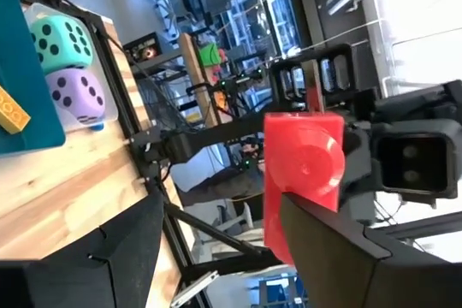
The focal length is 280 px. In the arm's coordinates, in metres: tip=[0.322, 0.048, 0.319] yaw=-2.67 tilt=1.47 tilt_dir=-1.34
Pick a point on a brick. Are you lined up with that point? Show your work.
Brick: pixel (301, 171)
Spot straight below the gripper: (226, 204)
Gap right in the picture ≈ -0.004 m
Gap up in the picture ≈ 0.002 m
Picture right, in the arm's axes = (cos(yaw), sin(yaw)) = (cos(-2.67), sin(-2.67)) = (-0.891, -0.454)
Picture up, in the arm's axes = (-sin(yaw), cos(yaw)) = (0.454, -0.891)
Move = gap right × picture right + gap up × picture up = -0.004 × (-0.891, -0.454) + 0.002 × (0.454, -0.891) = (0.004, 0.000) m
Target = tip + move = (0.322, 0.048) + (0.004, 0.000) = (0.326, 0.048) m
Distance to move = √(0.004² + 0.000²) = 0.004 m
Lined up (within 0.02 m)? 0.004 < 0.02, so yes
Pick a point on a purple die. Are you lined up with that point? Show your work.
Purple die: pixel (76, 92)
Spot straight below the gripper: (226, 204)
Gap right in the picture ≈ 0.004 m
Gap up in the picture ≈ 0.347 m
Picture right, in the arm's axes = (cos(yaw), sin(yaw)) = (cos(-2.67), sin(-2.67)) = (-0.891, -0.454)
Picture up, in the arm's axes = (-sin(yaw), cos(yaw)) = (0.454, -0.891)
Move = gap right × picture right + gap up × picture up = 0.004 × (-0.891, -0.454) + 0.347 × (0.454, -0.891) = (0.154, -0.311) m
Target = tip + move = (0.322, 0.048) + (0.154, -0.311) = (0.476, -0.263) m
Distance to move = √(0.154² + (-0.311)²) = 0.347 m
Lined up (within 0.02 m)? 0.347 ≥ 0.02, so no
